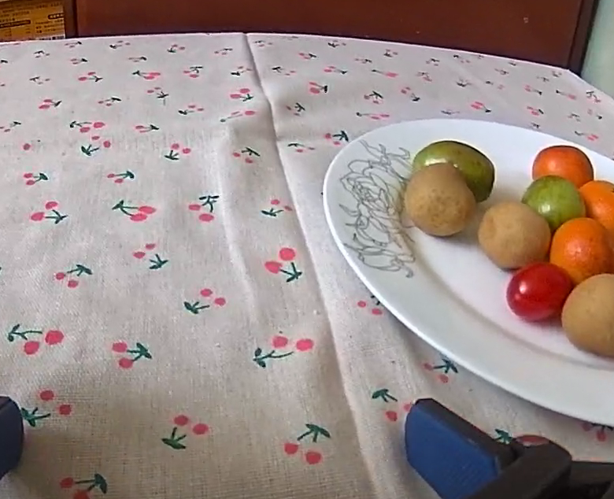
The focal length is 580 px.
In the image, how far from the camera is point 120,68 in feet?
1.156

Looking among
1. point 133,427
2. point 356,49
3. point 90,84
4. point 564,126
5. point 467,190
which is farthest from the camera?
point 356,49

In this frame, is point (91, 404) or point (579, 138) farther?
point (579, 138)

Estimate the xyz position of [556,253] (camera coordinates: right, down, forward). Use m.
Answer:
(0.093, 0.001, 0.205)

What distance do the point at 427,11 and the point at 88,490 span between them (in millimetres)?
437

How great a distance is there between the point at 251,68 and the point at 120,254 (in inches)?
7.83

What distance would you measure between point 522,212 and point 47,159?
0.210 metres

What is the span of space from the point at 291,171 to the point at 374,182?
4.1 cm

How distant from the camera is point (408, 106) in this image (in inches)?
13.65

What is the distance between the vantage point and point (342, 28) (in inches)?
17.71

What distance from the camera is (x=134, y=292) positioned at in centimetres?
19.4

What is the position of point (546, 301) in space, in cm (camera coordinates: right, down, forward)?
(8.3, 1.7, 18.9)

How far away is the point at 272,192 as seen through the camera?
252mm

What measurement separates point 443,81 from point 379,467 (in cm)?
30.7

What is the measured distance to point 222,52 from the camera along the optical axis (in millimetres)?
386

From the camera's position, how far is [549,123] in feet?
1.188

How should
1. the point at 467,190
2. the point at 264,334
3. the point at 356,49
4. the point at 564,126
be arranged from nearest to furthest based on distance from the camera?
the point at 264,334 < the point at 467,190 < the point at 564,126 < the point at 356,49

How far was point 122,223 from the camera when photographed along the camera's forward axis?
22.3 cm

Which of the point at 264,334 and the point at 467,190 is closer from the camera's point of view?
the point at 264,334

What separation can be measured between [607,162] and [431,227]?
0.147m

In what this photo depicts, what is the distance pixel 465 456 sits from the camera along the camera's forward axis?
4.24 inches

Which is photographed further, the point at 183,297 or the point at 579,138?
the point at 579,138

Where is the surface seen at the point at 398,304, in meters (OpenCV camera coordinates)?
(0.028, 0.017, 0.179)
